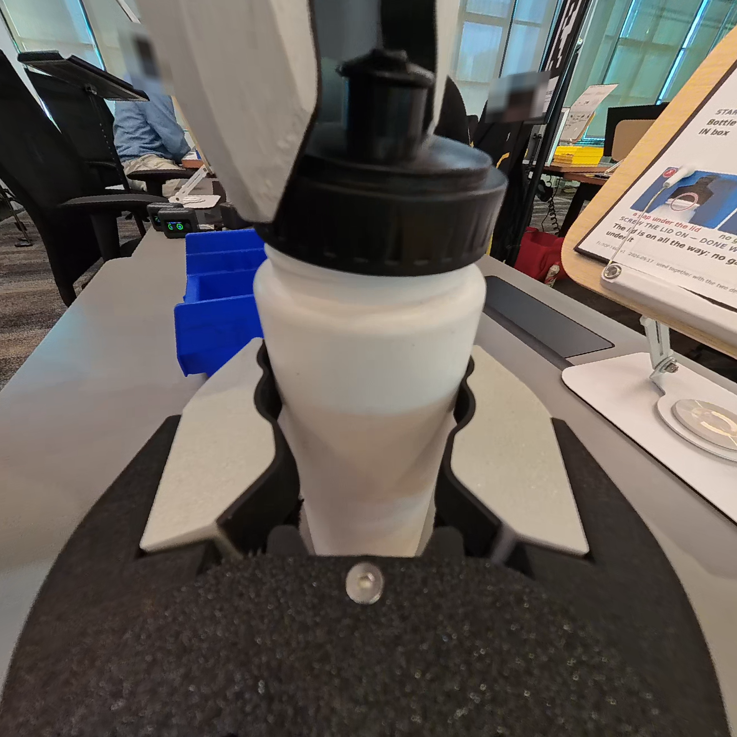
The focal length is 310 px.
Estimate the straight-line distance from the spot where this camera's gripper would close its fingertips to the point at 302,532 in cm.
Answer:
14.6

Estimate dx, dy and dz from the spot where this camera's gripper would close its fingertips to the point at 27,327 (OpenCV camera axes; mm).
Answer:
(-1749, -200, 1445)

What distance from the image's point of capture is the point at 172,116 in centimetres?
170.2

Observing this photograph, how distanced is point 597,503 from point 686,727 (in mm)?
32

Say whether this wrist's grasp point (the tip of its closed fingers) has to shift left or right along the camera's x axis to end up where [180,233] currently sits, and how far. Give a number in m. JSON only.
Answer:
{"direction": "left", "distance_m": 0.455}

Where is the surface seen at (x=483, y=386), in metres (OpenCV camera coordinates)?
(0.037, 0.006, 0.099)

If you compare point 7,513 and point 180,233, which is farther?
point 180,233

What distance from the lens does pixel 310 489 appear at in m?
0.126

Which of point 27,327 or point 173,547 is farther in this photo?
point 27,327

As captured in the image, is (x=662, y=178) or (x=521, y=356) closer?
(x=662, y=178)

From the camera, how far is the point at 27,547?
0.643 feet

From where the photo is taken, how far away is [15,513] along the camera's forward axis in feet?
0.698

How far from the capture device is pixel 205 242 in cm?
41.0

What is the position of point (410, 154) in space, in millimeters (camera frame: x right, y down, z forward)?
(9, -45, 64)

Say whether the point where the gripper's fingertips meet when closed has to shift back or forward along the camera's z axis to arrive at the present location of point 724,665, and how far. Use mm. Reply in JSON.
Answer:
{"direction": "forward", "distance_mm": 22}

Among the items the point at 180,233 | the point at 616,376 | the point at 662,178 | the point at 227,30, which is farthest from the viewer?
the point at 180,233

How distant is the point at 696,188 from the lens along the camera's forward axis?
0.233 meters

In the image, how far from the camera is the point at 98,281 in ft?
1.674

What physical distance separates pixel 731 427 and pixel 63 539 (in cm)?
54.7

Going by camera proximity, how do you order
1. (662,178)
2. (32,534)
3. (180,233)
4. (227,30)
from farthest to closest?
(180,233), (662,178), (32,534), (227,30)

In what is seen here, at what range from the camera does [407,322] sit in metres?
0.073

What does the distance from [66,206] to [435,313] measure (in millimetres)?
1106

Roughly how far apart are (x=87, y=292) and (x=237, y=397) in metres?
0.562

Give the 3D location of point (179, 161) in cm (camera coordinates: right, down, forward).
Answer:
(-112.7, -123.3, 184.0)

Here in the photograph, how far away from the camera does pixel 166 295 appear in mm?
480

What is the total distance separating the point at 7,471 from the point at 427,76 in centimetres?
36.3

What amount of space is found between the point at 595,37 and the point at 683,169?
6.756m
